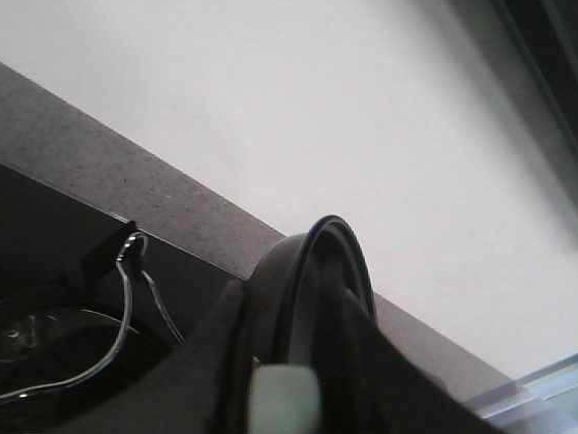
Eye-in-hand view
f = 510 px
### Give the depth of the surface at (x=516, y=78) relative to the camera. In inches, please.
18.6 inches

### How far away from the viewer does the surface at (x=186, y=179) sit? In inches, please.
19.6 inches

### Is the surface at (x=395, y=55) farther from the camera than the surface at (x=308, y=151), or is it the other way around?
The surface at (x=308, y=151)

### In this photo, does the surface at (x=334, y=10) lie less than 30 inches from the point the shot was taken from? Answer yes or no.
Yes

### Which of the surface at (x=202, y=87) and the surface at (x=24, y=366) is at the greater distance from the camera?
The surface at (x=202, y=87)

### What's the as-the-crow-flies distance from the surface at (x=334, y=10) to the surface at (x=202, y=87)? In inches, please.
4.9 inches

